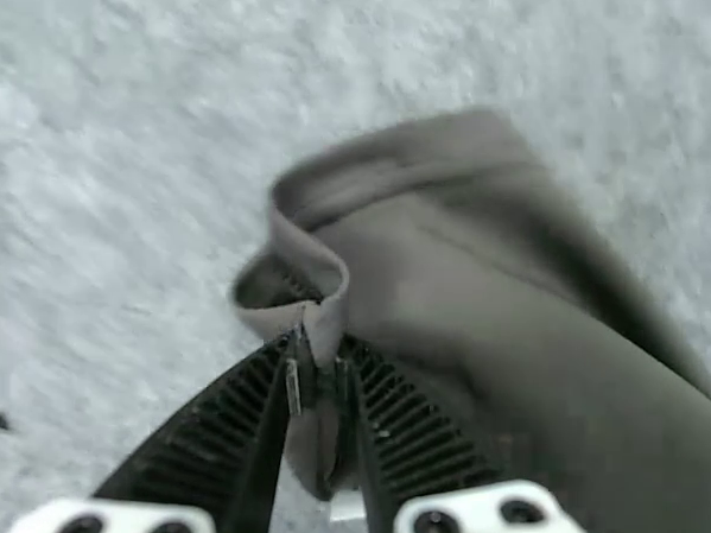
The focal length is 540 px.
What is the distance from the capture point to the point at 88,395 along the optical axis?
0.152 m

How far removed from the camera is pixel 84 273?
0.488 ft

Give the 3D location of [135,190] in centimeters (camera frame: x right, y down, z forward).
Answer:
(-6.0, -2.1, 14.6)

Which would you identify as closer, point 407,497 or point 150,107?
point 407,497

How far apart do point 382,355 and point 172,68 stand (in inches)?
3.69

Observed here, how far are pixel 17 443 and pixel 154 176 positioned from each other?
0.281 feet

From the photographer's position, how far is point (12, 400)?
153 mm

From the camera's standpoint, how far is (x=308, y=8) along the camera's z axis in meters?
0.141

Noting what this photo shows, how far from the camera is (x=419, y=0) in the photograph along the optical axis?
0.141 m

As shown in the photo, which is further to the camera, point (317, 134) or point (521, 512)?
point (317, 134)

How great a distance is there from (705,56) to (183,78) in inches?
5.64

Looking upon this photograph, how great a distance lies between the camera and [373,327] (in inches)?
5.24

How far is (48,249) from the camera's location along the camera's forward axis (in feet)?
0.483

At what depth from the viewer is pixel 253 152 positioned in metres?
0.146

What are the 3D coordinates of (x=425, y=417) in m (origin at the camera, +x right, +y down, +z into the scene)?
(0.012, 0.027, 0.096)

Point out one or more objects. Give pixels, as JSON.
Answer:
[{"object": "olive shirt", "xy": [476, 286]}]

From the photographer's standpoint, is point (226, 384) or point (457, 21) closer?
point (226, 384)
